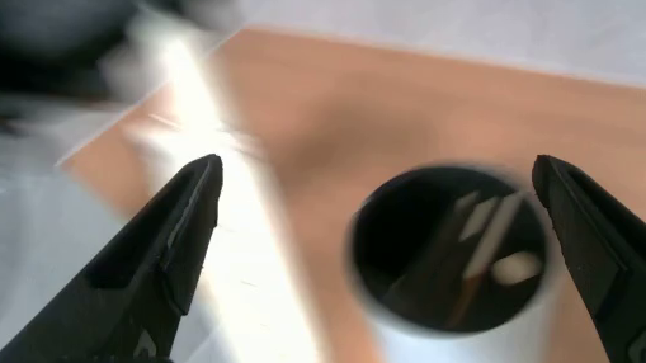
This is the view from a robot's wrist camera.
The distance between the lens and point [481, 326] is 9.9 inches.
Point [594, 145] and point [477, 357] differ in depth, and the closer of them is point [477, 357].
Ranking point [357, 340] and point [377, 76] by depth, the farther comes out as point [377, 76].
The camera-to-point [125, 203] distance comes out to 31.7 inches.
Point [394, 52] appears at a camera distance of 35.3 inches.
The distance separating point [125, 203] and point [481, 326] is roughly 28.7 inches.
